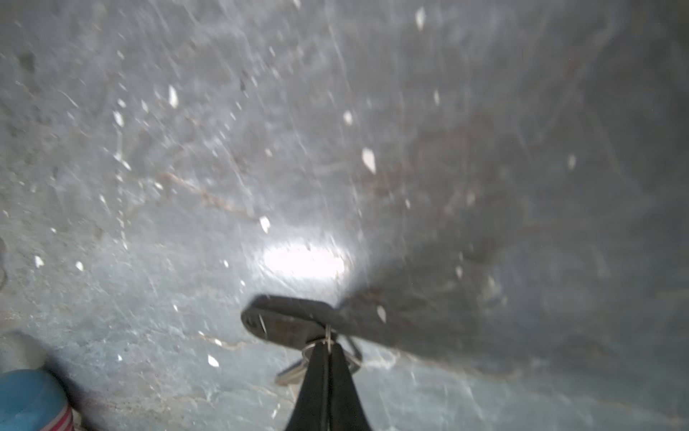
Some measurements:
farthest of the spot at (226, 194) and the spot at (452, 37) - the spot at (226, 194)
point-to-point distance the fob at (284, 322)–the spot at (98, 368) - 20 centimetres
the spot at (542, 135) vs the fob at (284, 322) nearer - the spot at (542, 135)
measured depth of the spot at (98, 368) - 20 centimetres
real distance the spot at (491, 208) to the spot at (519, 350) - 5 centimetres
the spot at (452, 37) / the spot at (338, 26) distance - 3 centimetres
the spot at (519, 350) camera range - 8 centimetres
